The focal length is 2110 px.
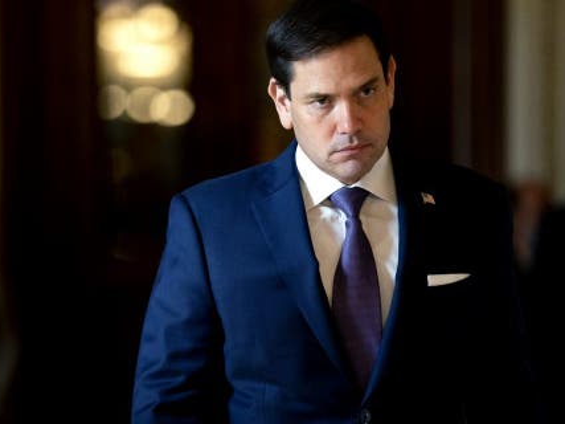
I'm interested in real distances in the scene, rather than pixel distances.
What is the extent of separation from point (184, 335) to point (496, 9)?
685 centimetres

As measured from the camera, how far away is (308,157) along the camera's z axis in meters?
3.25

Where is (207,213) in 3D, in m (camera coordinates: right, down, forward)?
(-0.12, 0.00, 3.37)

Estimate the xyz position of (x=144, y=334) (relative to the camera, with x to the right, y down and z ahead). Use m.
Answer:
(-0.23, 0.20, 3.49)

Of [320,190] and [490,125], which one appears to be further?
[490,125]

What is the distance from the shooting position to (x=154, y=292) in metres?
3.46

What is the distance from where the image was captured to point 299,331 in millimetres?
3182

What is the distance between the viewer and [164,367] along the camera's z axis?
10.9 feet

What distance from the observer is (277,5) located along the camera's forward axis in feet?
32.3

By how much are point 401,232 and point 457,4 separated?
6967 mm

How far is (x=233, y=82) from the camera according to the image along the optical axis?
390 inches

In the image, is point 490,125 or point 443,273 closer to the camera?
point 443,273

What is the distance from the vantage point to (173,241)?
3428 mm

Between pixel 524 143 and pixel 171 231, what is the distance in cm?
642

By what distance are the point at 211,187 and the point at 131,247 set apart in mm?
6559

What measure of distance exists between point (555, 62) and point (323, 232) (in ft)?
21.2

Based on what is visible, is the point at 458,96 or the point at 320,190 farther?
the point at 458,96

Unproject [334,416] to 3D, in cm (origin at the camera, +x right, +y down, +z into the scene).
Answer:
(8, 31, 318)

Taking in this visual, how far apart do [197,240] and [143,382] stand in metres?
0.26

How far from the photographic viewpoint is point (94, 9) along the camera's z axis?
972cm

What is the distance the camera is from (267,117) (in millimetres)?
9883
